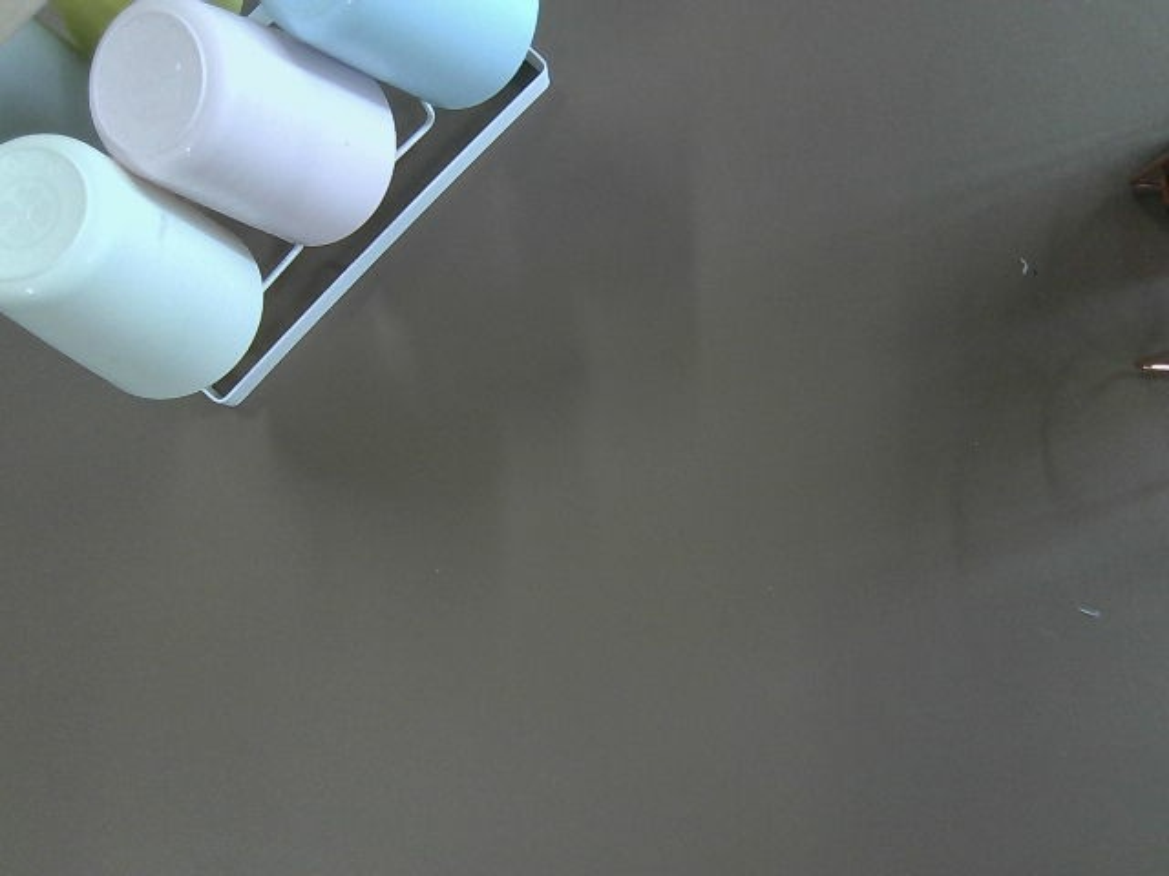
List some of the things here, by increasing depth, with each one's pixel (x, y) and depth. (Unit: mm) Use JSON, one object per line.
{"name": "white cup", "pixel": [242, 119], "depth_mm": 267}
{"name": "white cup", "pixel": [130, 281], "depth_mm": 271}
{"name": "light blue cup", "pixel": [446, 53], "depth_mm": 302}
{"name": "light blue cup", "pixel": [42, 81], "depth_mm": 306}
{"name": "brown object", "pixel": [1153, 179], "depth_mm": 399}
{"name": "white wire cup rack", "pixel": [302, 285], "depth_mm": 411}

